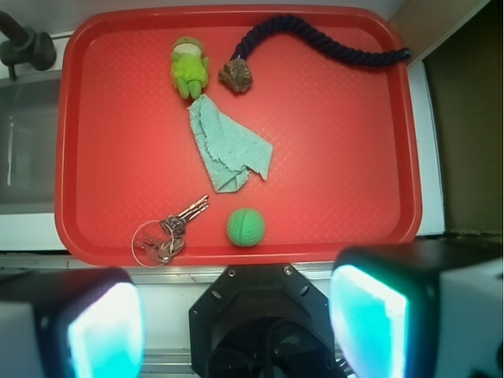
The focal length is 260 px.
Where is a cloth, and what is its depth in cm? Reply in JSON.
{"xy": [230, 147], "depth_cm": 27.8}
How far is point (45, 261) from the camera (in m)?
0.282
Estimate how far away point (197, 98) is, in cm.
27.4
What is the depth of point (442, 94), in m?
0.298
